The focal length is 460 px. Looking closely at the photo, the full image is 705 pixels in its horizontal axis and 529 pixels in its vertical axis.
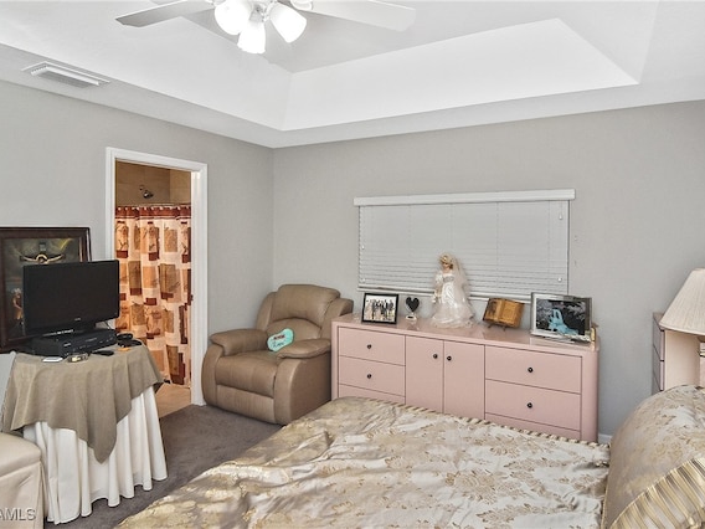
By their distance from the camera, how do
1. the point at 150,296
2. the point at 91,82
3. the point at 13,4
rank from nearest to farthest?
the point at 13,4, the point at 91,82, the point at 150,296

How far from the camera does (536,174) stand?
11.8 ft

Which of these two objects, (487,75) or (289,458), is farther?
(487,75)

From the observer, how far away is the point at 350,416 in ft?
7.40

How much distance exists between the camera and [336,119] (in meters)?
3.74

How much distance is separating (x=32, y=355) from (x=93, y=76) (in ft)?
5.29

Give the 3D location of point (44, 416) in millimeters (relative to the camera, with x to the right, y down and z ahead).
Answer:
(-1561, 769, 2329)

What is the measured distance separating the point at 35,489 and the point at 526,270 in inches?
133

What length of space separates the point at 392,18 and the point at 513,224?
89.1 inches

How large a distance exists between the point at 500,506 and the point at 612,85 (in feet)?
8.18

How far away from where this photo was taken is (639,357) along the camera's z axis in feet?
10.9

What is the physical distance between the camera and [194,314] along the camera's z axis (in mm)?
4141

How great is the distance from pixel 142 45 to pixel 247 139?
5.66 feet

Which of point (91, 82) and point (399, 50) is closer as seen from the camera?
point (91, 82)

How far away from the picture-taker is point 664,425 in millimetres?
1523

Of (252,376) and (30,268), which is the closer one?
(30,268)

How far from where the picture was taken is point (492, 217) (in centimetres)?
378

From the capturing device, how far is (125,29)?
2.58m

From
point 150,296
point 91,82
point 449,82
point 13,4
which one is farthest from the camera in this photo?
point 150,296

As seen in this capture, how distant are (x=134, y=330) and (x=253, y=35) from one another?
146 inches

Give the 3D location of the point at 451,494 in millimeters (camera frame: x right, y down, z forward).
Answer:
(333, 777, 1573)

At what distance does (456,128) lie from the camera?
3.90 m

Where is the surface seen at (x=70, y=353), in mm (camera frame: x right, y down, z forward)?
(-1549, 486, 2526)
